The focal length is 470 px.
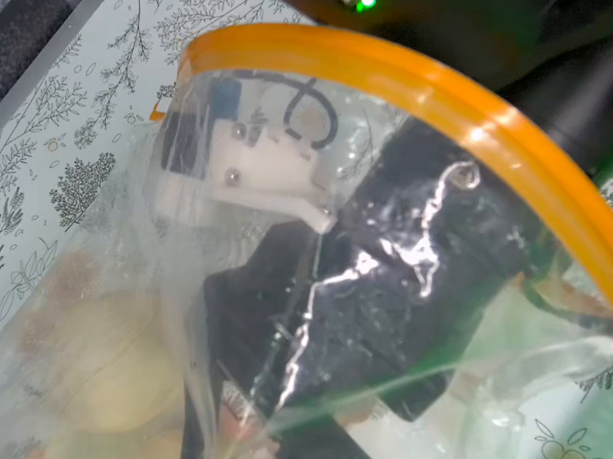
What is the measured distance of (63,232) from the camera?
0.307 m

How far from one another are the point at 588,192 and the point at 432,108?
33 millimetres

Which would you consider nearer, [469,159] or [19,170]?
[469,159]

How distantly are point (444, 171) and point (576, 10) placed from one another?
1.57 inches

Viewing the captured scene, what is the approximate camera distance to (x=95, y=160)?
320mm

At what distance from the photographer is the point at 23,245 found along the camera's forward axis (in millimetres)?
306

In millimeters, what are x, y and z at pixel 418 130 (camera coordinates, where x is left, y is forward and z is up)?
(-21, 98, 18)

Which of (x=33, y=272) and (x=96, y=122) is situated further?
(x=96, y=122)

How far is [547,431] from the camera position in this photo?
0.269 meters

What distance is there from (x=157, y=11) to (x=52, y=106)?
4.24 inches

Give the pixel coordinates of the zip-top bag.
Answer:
(477, 388)

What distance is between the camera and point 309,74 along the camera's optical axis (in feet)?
0.314

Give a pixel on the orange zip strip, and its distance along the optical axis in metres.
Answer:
[441,99], 0.094 metres

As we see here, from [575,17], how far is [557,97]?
16 mm

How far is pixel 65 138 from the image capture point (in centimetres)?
32.5

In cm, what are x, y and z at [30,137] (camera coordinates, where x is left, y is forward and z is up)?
(21.2, 32.7, 6.7)

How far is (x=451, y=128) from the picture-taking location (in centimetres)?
9.7

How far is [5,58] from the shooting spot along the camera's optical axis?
349 mm

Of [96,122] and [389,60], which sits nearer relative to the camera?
[389,60]
